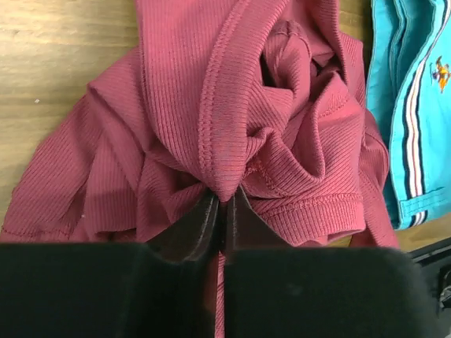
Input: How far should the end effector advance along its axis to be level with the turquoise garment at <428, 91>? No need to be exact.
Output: It's 11 cm.
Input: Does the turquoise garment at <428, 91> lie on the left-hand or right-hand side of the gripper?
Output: Confirmed: right.
